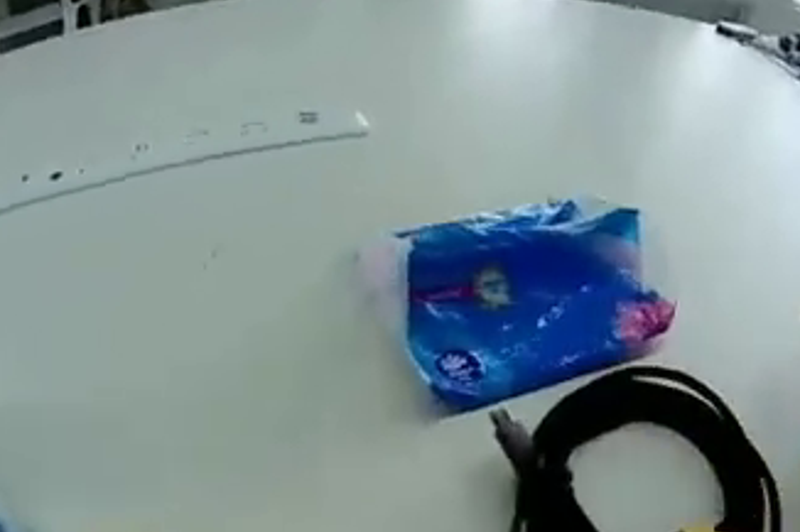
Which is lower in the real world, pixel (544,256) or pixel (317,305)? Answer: pixel (317,305)
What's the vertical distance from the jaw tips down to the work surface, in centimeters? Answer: 4.4 centimetres
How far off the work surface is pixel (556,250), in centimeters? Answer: 2.3 centimetres
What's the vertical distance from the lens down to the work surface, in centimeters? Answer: 16.9 centimetres
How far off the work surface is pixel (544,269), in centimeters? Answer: 1.7 centimetres
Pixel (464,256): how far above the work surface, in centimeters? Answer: 3.1 centimetres
